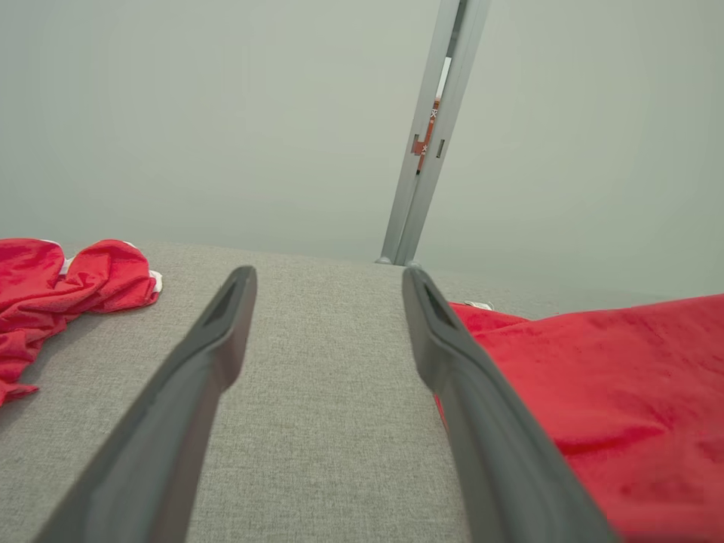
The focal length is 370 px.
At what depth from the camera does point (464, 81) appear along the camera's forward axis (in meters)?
0.675

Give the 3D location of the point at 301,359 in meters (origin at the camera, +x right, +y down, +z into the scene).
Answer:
(-0.048, 0.070, 0.293)

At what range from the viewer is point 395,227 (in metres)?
0.794

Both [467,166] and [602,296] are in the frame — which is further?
[467,166]

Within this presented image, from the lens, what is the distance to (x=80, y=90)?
581 mm

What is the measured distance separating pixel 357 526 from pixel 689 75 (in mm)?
954

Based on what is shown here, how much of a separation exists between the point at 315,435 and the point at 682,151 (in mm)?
948

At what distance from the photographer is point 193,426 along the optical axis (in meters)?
0.064

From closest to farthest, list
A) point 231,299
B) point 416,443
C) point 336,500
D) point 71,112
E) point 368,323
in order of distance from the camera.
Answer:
1. point 231,299
2. point 336,500
3. point 416,443
4. point 368,323
5. point 71,112

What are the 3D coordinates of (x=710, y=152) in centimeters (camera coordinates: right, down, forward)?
(71.3, -24.5, 80.6)

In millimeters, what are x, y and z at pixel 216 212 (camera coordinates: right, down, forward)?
(-297, -121, 721)

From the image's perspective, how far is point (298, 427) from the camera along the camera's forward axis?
24.0 cm

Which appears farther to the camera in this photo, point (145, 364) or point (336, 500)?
point (145, 364)

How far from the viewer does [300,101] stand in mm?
649

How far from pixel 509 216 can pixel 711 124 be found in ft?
1.402

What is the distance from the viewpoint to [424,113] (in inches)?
27.24

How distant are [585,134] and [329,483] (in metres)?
0.801

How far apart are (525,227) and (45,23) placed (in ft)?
3.210

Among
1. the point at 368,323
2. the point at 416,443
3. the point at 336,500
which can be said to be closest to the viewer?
the point at 336,500

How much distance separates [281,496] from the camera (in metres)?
0.202

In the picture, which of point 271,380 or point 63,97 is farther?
point 63,97

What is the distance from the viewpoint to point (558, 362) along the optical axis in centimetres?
33.5

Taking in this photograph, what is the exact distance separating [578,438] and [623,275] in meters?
0.809
